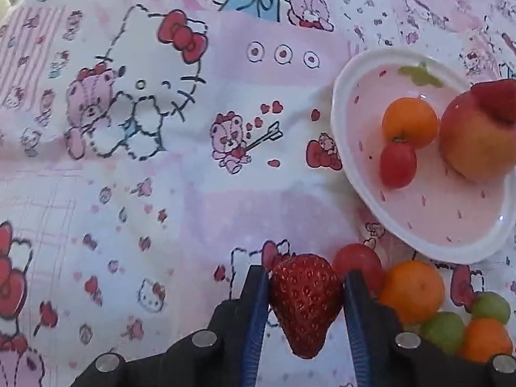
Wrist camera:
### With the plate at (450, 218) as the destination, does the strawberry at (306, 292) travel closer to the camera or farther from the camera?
farther

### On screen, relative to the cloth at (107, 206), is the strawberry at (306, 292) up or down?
down

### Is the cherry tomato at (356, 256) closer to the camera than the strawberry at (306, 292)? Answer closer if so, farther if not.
farther

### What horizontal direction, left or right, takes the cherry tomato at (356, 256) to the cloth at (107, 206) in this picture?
left

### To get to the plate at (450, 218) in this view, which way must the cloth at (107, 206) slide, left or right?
right

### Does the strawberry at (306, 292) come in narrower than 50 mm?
Yes

